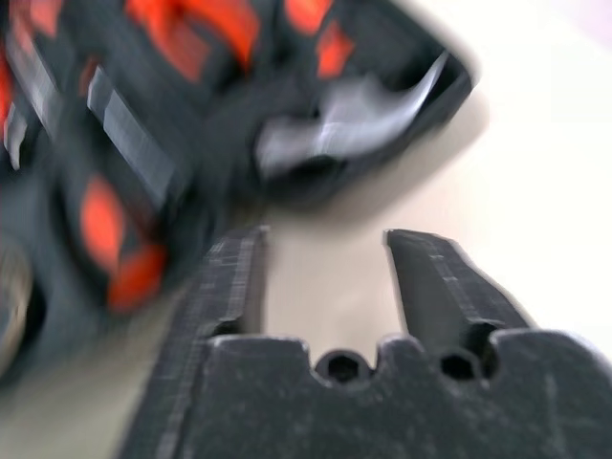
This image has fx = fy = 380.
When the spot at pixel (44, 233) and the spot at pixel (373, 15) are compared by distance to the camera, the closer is the spot at pixel (44, 233).
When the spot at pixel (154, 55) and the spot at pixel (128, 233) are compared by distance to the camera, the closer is the spot at pixel (128, 233).
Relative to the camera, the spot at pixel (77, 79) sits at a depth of nineteen centimetres.
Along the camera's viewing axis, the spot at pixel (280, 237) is seventeen centimetres out.
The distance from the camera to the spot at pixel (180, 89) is eighteen centimetres.
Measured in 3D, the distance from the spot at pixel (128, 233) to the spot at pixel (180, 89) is eight centimetres.
